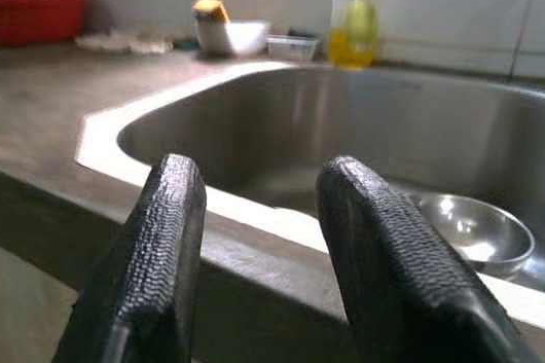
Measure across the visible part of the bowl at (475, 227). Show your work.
True size ~ 14.1 cm
Edge pixels: (429, 192), (522, 264)
Size in pixels = sqrt((522 - 429)**2 + (264 - 192)**2) = 118 px
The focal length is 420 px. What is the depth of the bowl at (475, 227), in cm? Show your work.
Distance from the camera = focal length * true size / size in pixels = 420 * 14.1 / 118 = 50.2 cm
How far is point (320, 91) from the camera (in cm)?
65.3
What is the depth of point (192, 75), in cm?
58.2
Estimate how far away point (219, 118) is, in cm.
55.6
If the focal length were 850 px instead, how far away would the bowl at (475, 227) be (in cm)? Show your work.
Distance from the camera = focal length * true size / size in pixels = 850 * 14.1 / 118 = 101.6 cm
